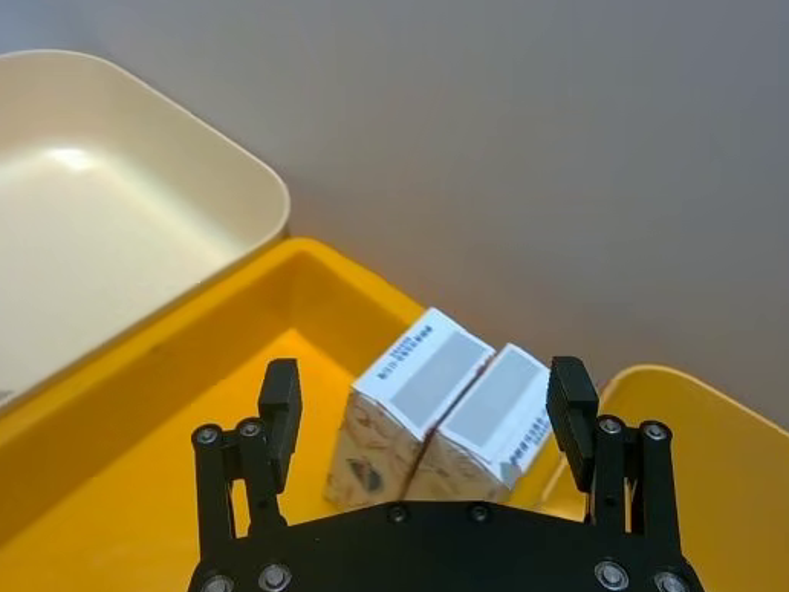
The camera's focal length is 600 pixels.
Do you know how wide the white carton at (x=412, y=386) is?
I'd put it at 1.3 inches.
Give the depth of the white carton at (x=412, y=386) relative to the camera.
Looks like 9.5 inches.
